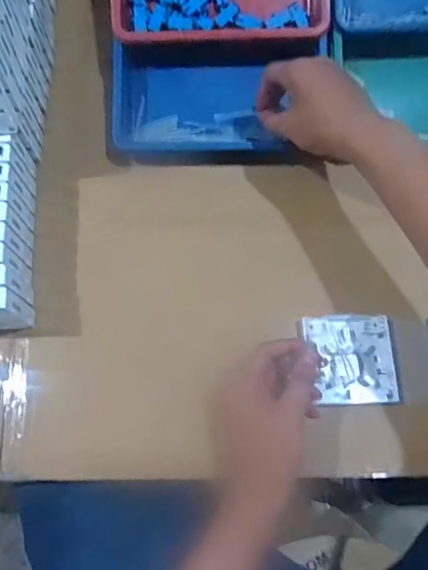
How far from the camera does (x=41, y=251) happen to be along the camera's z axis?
56.8cm

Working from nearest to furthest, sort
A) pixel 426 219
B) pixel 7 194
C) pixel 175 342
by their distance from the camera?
pixel 426 219 < pixel 7 194 < pixel 175 342

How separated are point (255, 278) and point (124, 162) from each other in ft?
0.674

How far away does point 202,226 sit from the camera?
585 mm

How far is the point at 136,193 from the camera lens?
59.4 cm

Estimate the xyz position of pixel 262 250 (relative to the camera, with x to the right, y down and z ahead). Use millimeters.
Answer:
(53, -39, 570)

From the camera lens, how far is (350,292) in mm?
585

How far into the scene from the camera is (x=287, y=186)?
601mm

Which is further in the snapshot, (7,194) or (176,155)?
(176,155)

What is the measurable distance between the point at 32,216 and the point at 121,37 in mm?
221

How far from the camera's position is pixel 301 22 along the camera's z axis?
1.870 feet

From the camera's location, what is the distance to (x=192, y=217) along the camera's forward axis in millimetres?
588

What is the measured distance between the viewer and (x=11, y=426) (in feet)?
1.699

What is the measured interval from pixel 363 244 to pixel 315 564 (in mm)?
345

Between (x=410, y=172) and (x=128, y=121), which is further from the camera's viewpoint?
(x=128, y=121)

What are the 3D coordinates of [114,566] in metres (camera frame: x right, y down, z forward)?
(-0.085, 0.239, 0.449)

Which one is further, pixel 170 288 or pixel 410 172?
pixel 170 288

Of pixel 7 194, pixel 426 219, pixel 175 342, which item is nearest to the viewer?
pixel 426 219

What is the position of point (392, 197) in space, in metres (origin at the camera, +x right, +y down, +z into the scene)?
(0.150, -0.074, 0.439)

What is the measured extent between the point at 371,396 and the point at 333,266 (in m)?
0.150

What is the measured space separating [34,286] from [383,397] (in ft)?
1.251

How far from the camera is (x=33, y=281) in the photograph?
1.838ft

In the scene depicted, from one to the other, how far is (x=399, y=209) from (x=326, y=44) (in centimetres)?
24.2
